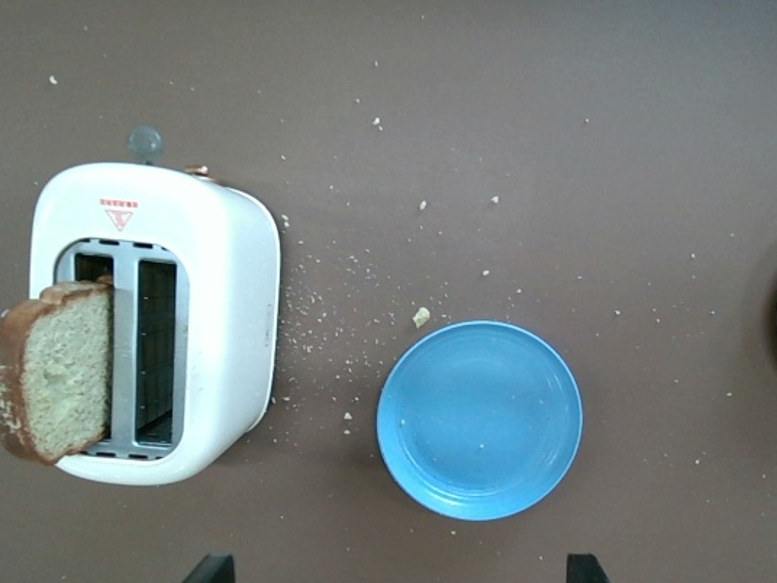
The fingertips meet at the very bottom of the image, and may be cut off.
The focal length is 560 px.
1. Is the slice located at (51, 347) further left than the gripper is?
Yes
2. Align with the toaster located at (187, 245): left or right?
Left
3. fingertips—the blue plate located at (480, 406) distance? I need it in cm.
Roughly 39.5 centimeters
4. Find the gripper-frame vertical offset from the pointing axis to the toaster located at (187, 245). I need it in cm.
Up by 11.5 centimeters
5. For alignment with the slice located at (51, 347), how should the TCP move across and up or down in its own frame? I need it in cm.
Left by 21.8 centimeters, up by 5.2 centimeters
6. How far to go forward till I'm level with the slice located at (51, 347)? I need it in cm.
Roughly 16.9 centimeters
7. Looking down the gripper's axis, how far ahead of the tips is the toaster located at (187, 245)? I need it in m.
Roughly 0.214 meters
